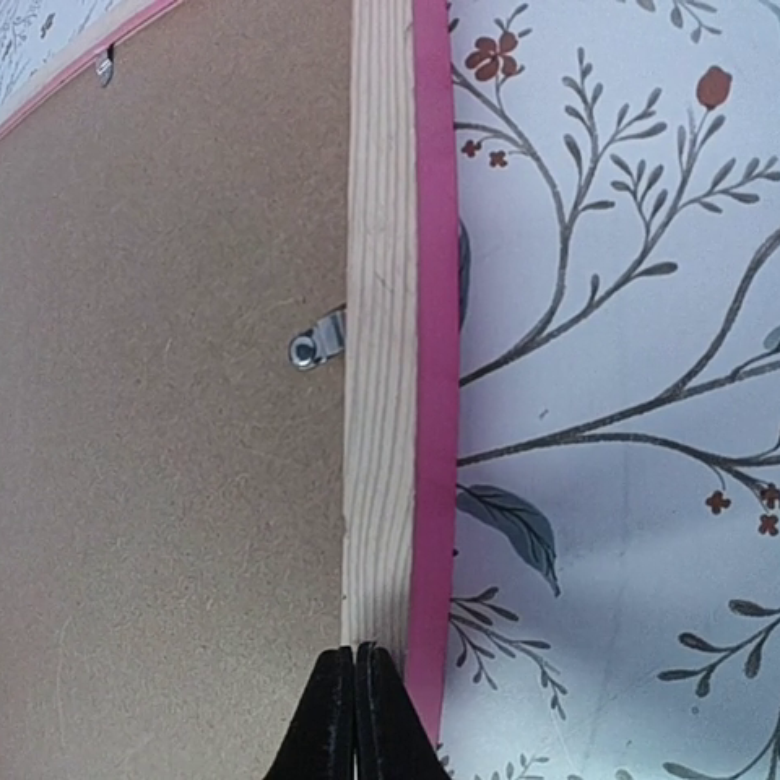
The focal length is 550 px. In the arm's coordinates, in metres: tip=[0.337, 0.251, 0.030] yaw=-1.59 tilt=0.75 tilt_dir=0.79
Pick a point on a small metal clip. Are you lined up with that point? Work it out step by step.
Small metal clip: pixel (322, 342)
Spot straight below the gripper: (408, 632)
Offset right in the picture ≈ -0.015 m
Offset up in the picture ≈ 0.063 m
Picture right, in the arm's axes = (cos(yaw), sin(yaw)) = (cos(-1.59), sin(-1.59)) = (-0.019, -1.000)
Picture up, in the arm's axes = (-sin(yaw), cos(yaw)) = (1.000, -0.019)
Move = offset right × picture right + offset up × picture up = -0.015 × (-0.019, -1.000) + 0.063 × (1.000, -0.019) = (0.063, 0.014) m
New position = tip + move = (0.337, 0.251) + (0.063, 0.014) = (0.400, 0.265) m
Length of the move = √(0.063² + 0.014²) = 0.065 m
Lined up (within 0.02 m)? 0.065 ≥ 0.02, so no
